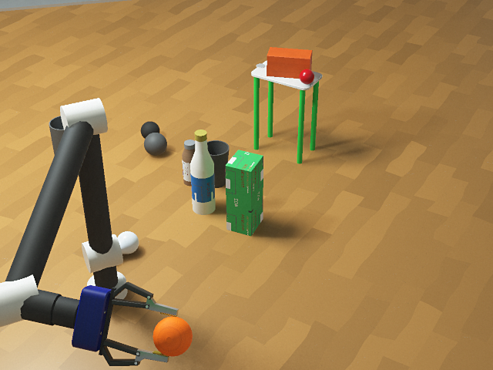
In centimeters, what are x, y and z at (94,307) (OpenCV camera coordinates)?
(-23.8, 19.1, 118.3)

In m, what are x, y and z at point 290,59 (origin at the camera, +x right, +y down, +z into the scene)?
(0.117, -0.335, 2.024)

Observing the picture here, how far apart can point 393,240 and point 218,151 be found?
52.9cm

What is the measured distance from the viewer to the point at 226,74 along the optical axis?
2613mm

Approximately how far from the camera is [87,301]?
3.886ft

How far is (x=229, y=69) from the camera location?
2.64 metres

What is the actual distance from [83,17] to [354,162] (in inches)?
56.14

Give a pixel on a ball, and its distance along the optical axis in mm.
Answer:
(155, 143), 2149 mm

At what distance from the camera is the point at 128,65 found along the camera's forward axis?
2674 mm

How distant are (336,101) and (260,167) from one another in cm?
71.0

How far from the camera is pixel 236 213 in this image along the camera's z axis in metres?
1.87

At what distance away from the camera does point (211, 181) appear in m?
1.91

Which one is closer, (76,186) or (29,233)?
(29,233)

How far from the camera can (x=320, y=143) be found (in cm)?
224.4

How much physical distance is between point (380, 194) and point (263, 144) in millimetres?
399

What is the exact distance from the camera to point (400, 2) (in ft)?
10.30

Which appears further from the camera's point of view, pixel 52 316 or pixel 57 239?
pixel 57 239

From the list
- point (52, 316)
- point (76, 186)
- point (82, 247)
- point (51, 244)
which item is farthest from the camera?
point (76, 186)
